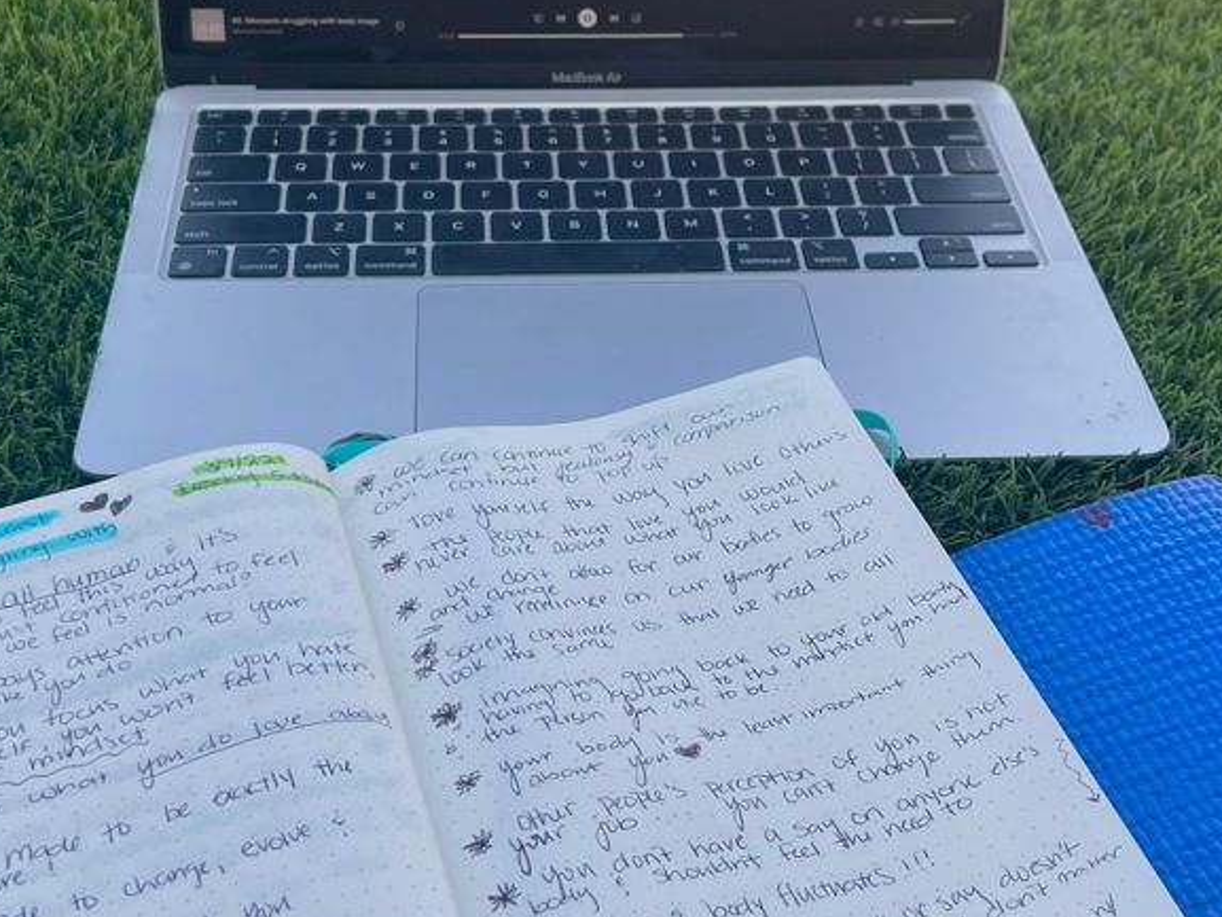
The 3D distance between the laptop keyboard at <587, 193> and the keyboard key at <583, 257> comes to 1.3 inches.
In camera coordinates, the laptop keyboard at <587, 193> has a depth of 34.1 inches.
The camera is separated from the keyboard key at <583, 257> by 33.1 inches.
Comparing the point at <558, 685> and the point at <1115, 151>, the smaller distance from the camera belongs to the point at <558, 685>.
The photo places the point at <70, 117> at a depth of 36.3 inches.
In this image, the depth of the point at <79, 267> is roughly 33.2 inches.
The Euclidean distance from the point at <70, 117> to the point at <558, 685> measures 14.3 inches.
